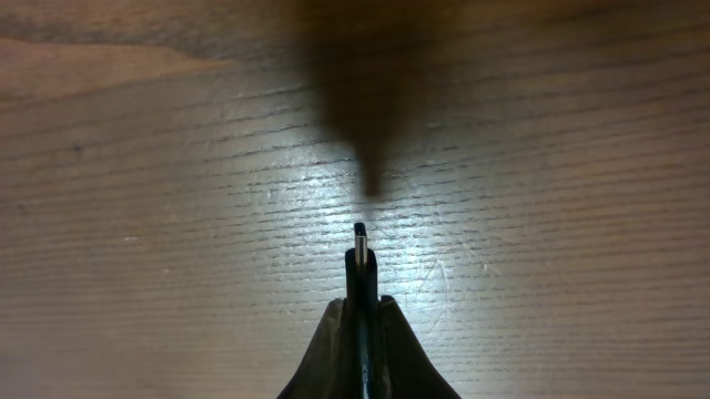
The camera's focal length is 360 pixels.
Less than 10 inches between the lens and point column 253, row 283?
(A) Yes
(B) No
A
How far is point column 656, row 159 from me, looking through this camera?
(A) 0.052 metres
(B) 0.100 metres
B
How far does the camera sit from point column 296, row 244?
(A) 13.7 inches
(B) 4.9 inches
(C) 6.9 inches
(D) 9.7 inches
B
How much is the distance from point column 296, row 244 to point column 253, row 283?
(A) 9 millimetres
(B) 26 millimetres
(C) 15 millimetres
B
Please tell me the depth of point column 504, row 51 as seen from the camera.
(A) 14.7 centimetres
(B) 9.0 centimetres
B
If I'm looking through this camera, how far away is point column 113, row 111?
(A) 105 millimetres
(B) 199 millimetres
A
